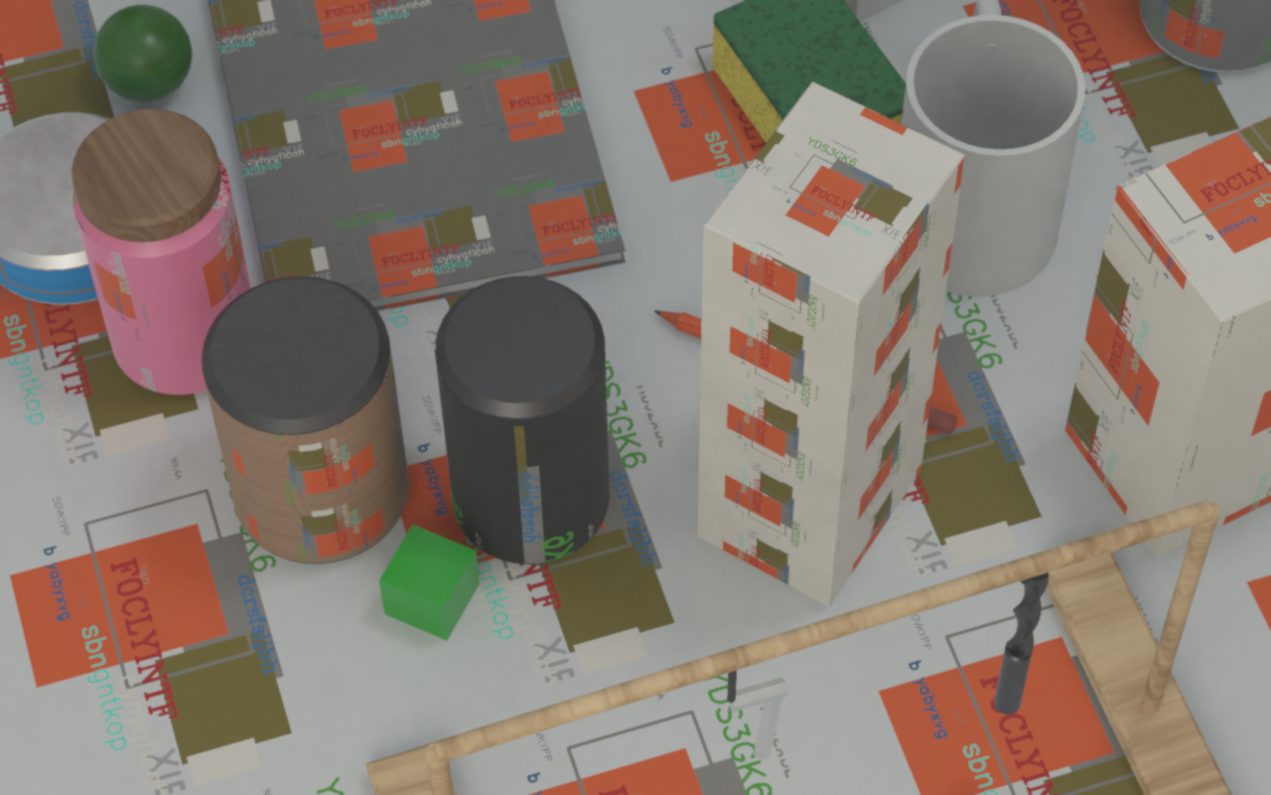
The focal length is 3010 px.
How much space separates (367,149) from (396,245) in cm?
5.5

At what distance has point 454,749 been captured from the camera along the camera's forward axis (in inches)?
40.04

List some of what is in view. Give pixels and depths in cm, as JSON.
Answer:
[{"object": "can", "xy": [307, 417], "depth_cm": 115.8}, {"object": "box", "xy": [821, 338], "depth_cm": 108.1}]

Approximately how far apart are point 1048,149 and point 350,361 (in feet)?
0.992

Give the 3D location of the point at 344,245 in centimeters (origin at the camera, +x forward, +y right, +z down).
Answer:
(132.4, -12.8, -6.7)

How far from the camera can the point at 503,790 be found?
1.193m

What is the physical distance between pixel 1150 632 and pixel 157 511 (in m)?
0.414

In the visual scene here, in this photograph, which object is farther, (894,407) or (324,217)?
(324,217)

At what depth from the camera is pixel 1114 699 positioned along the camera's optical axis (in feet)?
3.936

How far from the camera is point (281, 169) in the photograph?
1.347m

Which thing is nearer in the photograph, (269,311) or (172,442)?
(269,311)

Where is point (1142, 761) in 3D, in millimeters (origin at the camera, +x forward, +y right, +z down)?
(1185, 200, 143)

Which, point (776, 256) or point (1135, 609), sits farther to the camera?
point (1135, 609)

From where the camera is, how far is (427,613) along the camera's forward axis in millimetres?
1216

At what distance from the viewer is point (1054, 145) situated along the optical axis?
1240mm

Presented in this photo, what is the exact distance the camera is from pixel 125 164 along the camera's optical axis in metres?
1.202

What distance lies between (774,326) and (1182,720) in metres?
0.249

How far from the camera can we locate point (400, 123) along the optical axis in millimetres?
1360
